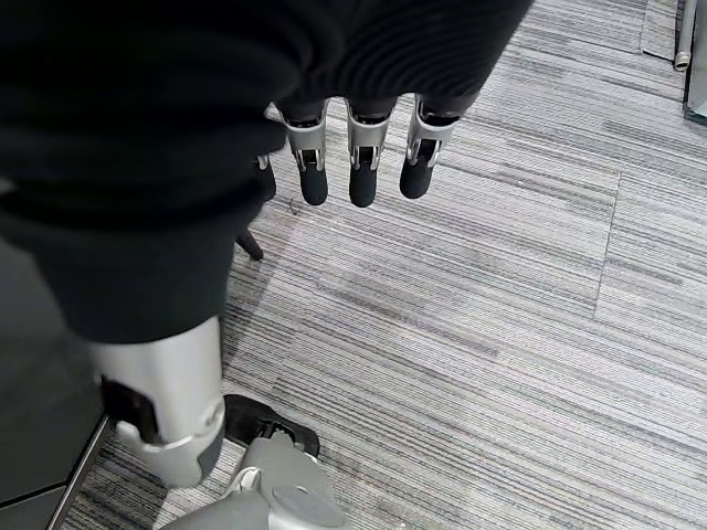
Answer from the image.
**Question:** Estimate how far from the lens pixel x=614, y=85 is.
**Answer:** about 0.711 meters

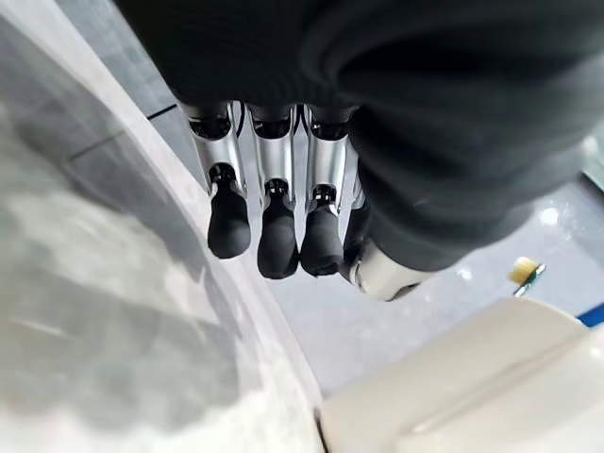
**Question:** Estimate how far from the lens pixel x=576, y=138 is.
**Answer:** about 0.046 meters

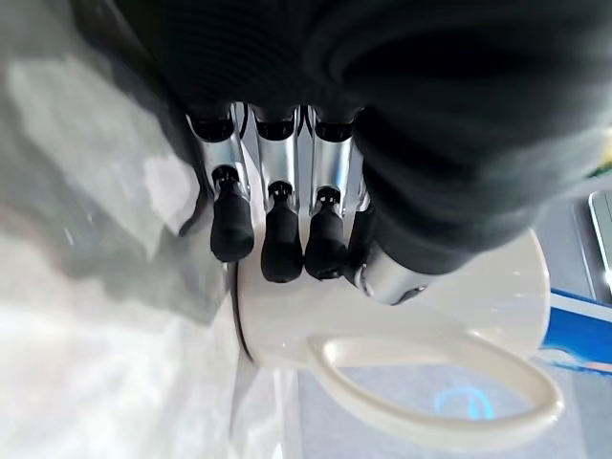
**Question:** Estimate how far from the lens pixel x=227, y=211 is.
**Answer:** about 0.126 meters

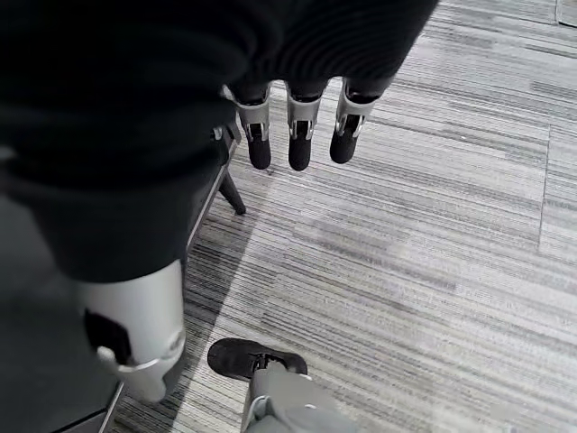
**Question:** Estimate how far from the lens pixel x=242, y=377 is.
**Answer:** about 0.515 meters

